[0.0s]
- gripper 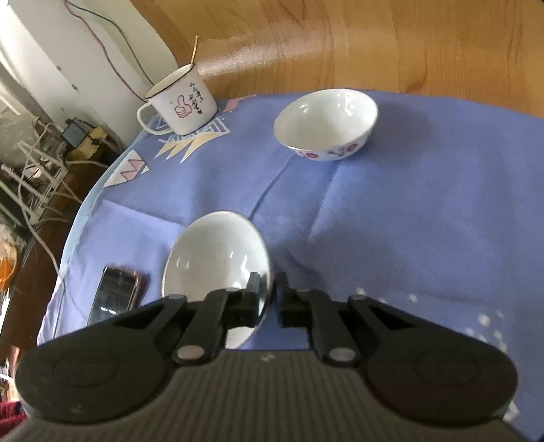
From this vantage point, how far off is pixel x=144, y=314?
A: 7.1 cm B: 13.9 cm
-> A: 7.1 cm
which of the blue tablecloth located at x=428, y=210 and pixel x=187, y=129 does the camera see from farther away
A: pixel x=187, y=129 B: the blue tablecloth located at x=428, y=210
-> A: pixel x=187, y=129
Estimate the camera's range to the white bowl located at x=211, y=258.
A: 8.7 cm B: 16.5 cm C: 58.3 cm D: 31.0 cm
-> B: 16.5 cm
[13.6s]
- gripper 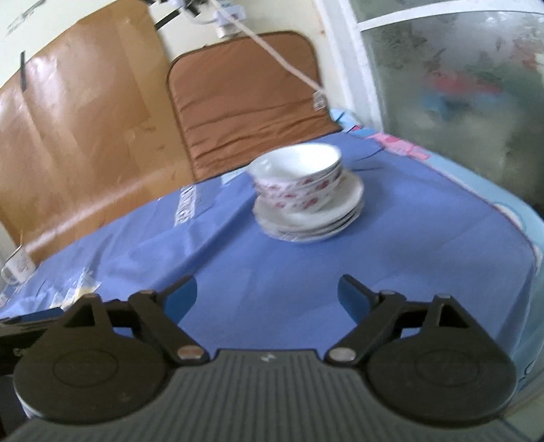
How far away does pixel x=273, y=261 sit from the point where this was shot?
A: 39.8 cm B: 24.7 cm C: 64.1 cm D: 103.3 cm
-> B: 24.7 cm
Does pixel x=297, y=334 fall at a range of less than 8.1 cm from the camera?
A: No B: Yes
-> A: No
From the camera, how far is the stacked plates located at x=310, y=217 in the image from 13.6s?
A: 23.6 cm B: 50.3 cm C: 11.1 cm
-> A: 23.6 cm
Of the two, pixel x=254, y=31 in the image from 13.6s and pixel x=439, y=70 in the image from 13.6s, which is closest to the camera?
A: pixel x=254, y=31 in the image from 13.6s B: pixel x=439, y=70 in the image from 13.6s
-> B: pixel x=439, y=70 in the image from 13.6s
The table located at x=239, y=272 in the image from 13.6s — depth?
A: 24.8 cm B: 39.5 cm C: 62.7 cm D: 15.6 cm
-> A: 24.8 cm
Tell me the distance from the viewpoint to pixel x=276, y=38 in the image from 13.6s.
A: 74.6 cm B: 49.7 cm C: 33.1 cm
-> B: 49.7 cm
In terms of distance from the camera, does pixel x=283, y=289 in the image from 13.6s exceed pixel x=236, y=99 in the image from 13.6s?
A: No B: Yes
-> A: No
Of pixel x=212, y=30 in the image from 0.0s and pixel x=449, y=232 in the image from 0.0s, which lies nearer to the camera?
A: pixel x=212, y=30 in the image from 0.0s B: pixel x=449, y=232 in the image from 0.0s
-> B: pixel x=449, y=232 in the image from 0.0s
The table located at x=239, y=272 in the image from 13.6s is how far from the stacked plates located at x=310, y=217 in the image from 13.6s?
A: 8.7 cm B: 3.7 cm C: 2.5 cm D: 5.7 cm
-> A: 8.7 cm
